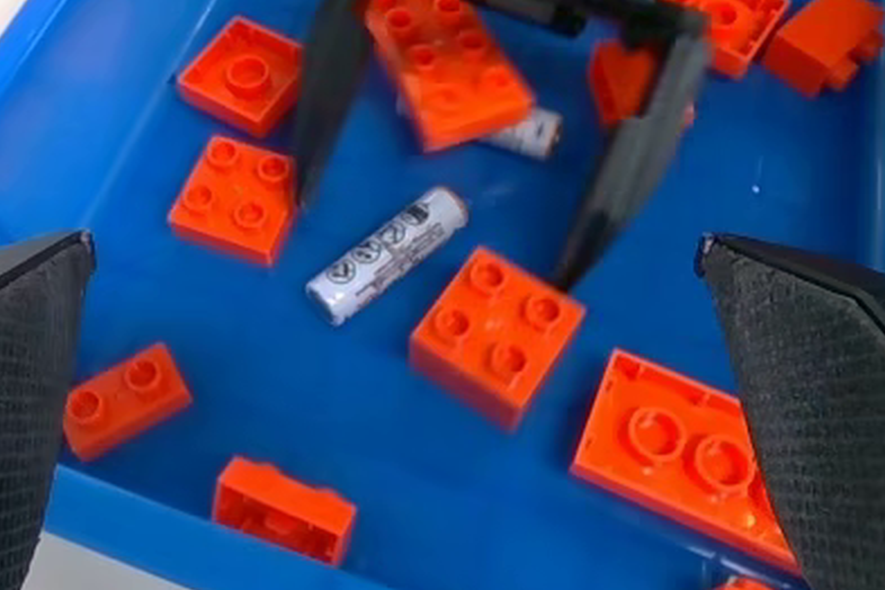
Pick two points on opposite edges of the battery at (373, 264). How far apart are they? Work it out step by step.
Actual size ≈ 4.5 cm
Edge pixels: (323, 304), (460, 199)
Apparent size = √((460 - 323)² + (304 - 199)²) = 173 px
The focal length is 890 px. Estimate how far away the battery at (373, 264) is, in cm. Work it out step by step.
Depth = focal length × actual size / apparent size = 890 × 4.5 / 173 = 23.2 cm
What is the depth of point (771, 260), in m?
0.089
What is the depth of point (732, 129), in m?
0.250
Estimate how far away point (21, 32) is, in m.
0.209
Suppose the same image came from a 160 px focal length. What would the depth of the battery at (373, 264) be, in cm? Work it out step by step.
Depth = focal length × actual size / apparent size = 160 × 4.5 / 173 = 4.2 cm
